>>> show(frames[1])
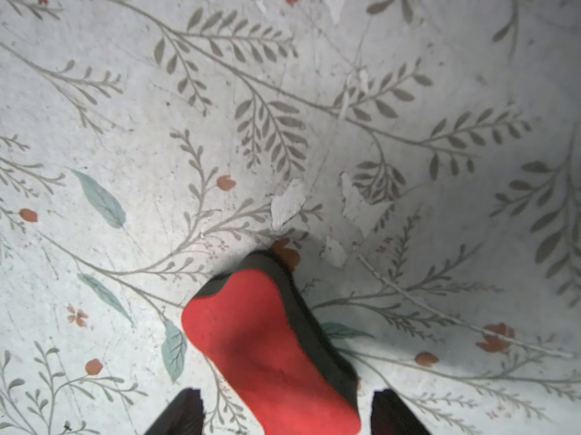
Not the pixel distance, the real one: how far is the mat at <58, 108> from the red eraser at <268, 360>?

113 mm

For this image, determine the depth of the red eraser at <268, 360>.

100 mm

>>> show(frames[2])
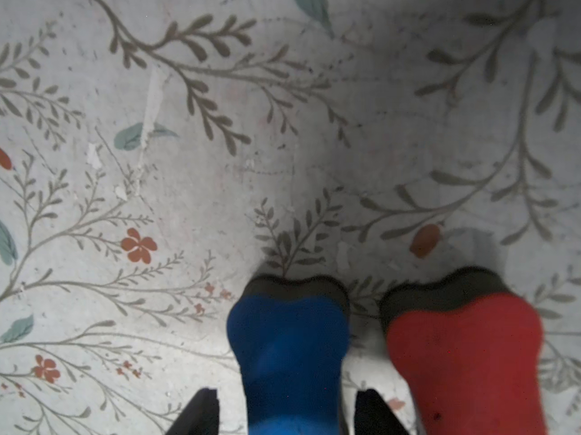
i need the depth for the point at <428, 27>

83 mm

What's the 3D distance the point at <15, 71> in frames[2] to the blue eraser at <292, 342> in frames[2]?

131 mm

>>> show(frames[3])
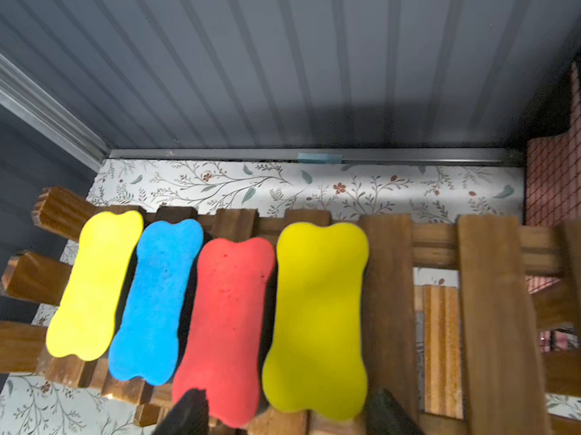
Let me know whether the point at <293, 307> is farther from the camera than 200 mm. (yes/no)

No

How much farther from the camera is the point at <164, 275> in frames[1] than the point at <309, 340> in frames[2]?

35 mm

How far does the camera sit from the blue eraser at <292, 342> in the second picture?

88 mm

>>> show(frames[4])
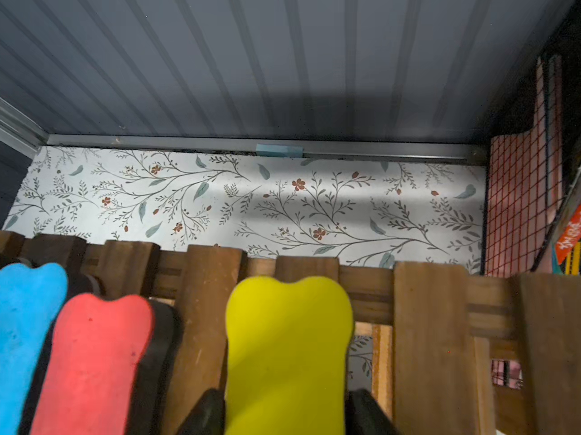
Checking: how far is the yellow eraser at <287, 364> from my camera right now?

82 mm

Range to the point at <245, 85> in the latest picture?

388 mm

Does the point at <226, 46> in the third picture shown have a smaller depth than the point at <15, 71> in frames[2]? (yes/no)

No

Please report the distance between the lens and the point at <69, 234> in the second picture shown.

122 mm

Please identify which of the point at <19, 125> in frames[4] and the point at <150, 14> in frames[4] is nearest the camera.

The point at <150, 14> in frames[4]

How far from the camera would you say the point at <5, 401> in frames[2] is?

157 mm

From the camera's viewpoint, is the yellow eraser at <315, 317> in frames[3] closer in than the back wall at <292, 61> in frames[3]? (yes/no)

Yes

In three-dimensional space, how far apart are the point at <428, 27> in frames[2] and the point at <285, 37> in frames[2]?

39 mm

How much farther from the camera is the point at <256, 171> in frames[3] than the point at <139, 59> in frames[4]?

152 mm

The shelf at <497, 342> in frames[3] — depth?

116 mm

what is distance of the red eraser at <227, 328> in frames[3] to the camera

123 mm

